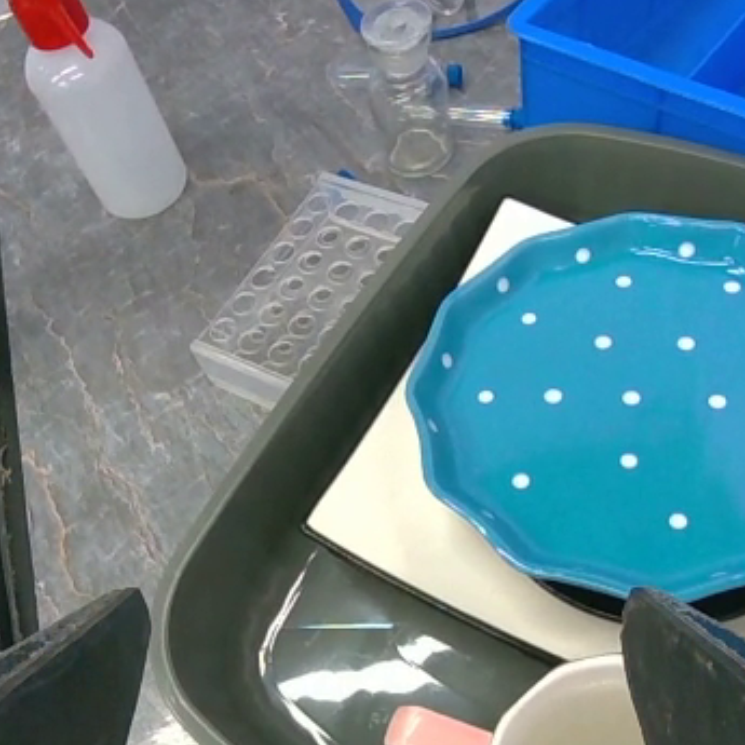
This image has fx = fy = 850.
[request] To grab the white squeeze bottle at (83,76), do I steer left or right?
[reply] left
[request] How far into the scene is the white squeeze bottle at (83,76), counting from the camera? (Unit: cm) Just the number.
[reply] 44.7
